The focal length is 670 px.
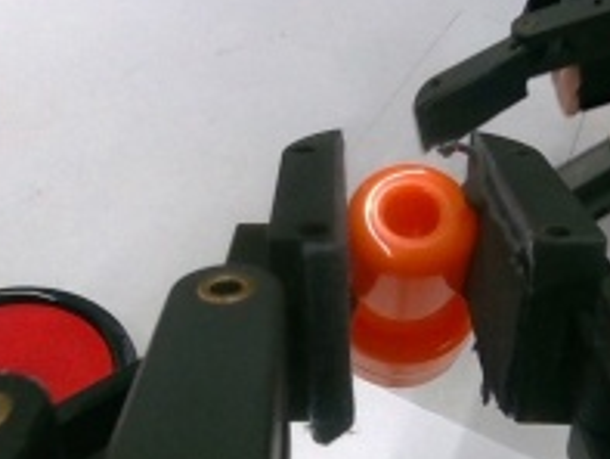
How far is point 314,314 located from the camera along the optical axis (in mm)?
82

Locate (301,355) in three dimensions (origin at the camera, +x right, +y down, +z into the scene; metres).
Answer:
(0.000, 0.016, 0.083)

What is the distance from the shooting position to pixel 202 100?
316 mm

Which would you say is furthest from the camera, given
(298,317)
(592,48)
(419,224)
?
(592,48)

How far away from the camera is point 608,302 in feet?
0.24

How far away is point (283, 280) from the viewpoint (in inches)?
3.23

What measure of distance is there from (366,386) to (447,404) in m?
0.03

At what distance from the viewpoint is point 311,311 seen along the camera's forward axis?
0.267 ft

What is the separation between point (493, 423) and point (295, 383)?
152mm

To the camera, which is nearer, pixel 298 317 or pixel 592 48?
pixel 298 317

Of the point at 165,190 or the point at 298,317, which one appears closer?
the point at 298,317

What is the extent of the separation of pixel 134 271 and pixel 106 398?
0.544 feet

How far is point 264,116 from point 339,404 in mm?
242

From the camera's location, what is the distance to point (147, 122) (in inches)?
11.76

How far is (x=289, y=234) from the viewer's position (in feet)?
0.27

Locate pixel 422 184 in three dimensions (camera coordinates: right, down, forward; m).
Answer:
(0.018, -0.007, 0.104)

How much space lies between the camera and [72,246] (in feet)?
0.80

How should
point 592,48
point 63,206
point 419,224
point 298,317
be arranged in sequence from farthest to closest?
point 63,206, point 592,48, point 419,224, point 298,317

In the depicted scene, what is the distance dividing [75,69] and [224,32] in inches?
3.24

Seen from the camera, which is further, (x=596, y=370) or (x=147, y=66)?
(x=147, y=66)

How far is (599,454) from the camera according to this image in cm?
7.6

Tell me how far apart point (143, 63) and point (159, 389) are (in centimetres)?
29.2

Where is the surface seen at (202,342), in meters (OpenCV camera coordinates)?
(-0.010, 0.011, 0.067)
